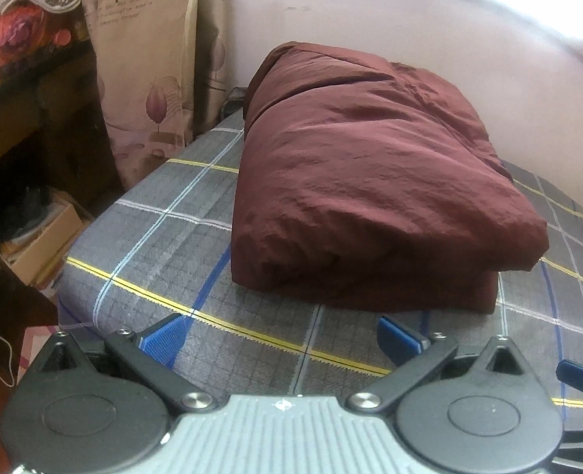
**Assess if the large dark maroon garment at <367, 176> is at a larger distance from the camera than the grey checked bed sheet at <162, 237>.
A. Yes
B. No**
B

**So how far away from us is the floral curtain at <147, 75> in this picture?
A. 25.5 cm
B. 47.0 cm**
B

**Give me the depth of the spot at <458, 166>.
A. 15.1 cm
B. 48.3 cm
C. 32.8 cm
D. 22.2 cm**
A

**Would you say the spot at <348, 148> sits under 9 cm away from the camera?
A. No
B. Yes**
A

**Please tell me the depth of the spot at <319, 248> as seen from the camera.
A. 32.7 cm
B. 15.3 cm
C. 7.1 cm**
B

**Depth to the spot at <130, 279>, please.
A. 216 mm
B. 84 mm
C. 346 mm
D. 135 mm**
A

